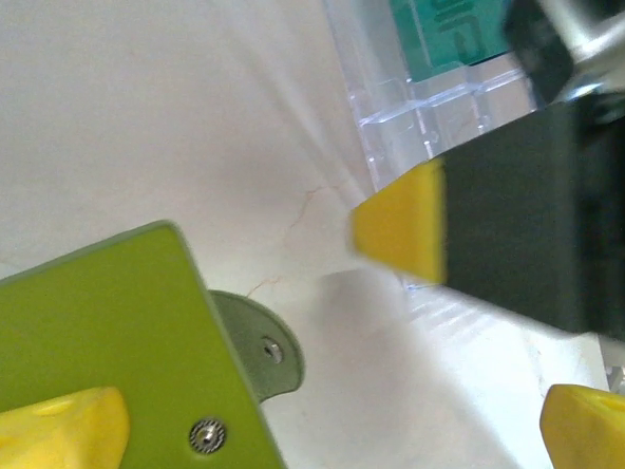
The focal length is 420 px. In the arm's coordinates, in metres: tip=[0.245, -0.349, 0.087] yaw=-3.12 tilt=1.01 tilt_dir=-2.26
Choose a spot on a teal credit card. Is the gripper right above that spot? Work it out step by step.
Teal credit card: at (446, 34)
Spot straight below the gripper: (185, 391)
Gap right in the image ≈ 0.108 m
Gap up in the image ≈ 0.180 m
Image right, in the arm's axes = (cos(yaw), sin(yaw)) = (cos(-3.12), sin(-3.12)) = (-1.000, -0.022)
Image up, in the arm's axes = (-sin(yaw), cos(yaw)) = (0.022, -1.000)
Move = gap right · image right + gap up · image up = 0.108 · (-1.000, -0.022) + 0.180 · (0.022, -1.000) = (-0.104, -0.182) m
Goal = tip + move = (0.245, -0.349) + (-0.104, -0.182) = (0.141, -0.531) m
Length of the move = √((-0.104)² + (-0.182)²) = 0.210 m
Lined up (within 0.02 m)? 0.210 ≥ 0.02, so no
